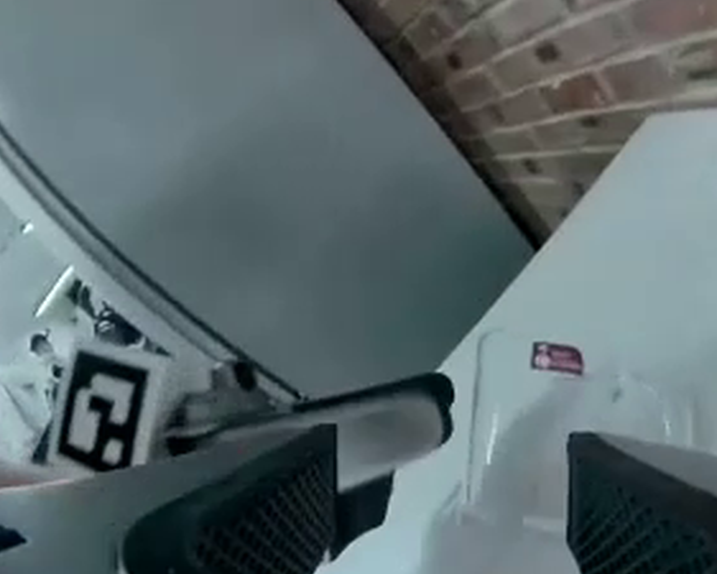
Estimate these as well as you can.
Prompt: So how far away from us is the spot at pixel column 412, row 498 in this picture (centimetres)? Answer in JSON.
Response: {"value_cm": 27}

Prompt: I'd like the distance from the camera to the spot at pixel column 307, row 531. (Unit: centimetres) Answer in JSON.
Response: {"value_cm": 9}

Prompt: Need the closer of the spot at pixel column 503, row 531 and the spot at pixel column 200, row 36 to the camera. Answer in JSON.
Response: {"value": "spot at pixel column 503, row 531"}

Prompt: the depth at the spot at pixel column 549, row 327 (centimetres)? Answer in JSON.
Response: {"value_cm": 27}

